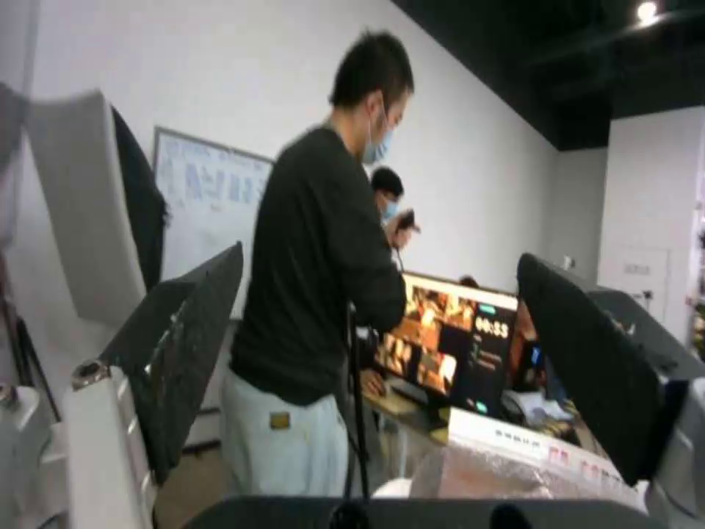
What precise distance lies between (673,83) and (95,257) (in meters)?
5.808

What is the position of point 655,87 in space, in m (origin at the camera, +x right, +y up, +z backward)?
(3.746, 1.631, -4.287)

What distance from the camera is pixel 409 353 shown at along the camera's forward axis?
1.622m

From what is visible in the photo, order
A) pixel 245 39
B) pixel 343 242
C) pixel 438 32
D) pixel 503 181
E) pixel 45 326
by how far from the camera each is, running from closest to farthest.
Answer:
pixel 343 242
pixel 45 326
pixel 245 39
pixel 438 32
pixel 503 181

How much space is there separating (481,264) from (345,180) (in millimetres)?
3918

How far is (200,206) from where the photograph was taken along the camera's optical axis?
2351mm

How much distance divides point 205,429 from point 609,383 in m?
2.883

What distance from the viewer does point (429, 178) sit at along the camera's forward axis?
12.404ft

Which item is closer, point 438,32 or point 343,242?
point 343,242

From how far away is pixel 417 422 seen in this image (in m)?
1.465

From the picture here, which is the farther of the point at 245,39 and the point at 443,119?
the point at 443,119

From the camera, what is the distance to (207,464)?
245.6cm

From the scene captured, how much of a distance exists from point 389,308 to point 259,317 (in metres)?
0.335

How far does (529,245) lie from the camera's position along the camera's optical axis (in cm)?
499.6

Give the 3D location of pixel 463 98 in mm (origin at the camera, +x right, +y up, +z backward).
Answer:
(1302, 1431, -4024)

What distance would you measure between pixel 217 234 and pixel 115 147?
1244mm

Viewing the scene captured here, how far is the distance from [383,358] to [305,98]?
1815 millimetres

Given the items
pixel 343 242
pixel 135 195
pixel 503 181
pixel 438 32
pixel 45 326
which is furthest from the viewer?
pixel 503 181

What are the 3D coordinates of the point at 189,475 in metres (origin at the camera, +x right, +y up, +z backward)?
(-1.054, -1.037, -2.330)

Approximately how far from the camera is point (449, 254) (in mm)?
4003

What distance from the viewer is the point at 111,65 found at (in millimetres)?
2095

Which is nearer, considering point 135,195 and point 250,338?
point 250,338

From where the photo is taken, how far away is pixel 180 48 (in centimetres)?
230.7
